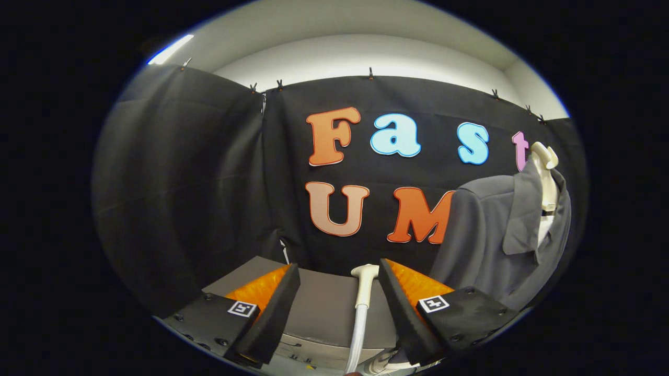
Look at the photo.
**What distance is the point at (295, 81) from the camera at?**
86.9 cm.

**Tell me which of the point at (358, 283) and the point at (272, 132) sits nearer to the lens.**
The point at (358, 283).

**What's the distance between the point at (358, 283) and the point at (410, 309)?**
46.5 cm.

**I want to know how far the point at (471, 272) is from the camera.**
15.6 cm.

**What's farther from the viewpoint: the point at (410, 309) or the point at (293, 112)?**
The point at (293, 112).

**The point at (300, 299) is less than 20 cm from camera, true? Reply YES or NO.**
NO.

